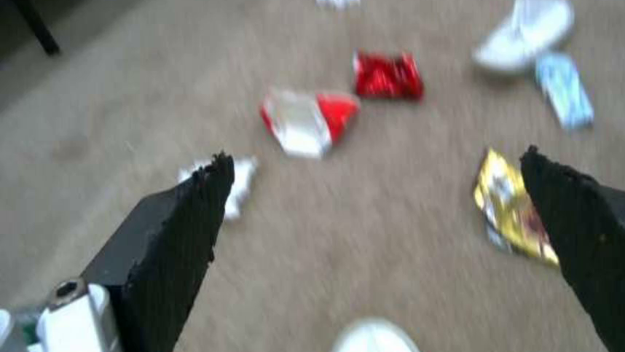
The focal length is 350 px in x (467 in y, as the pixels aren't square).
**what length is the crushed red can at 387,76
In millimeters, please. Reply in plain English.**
Physically, the crushed red can at 387,76 is about 108 millimeters in length.

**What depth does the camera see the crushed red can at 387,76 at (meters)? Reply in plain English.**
The crushed red can at 387,76 appears at a camera distance of 0.573 meters.

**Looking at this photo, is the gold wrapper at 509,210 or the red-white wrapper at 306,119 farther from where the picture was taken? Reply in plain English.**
Between the red-white wrapper at 306,119 and the gold wrapper at 509,210, the one that lies farther from the camera is the red-white wrapper.

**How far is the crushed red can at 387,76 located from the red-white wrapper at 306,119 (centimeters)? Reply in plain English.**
The segment joining the crushed red can at 387,76 and the red-white wrapper at 306,119 has a length of 14.7 centimeters.

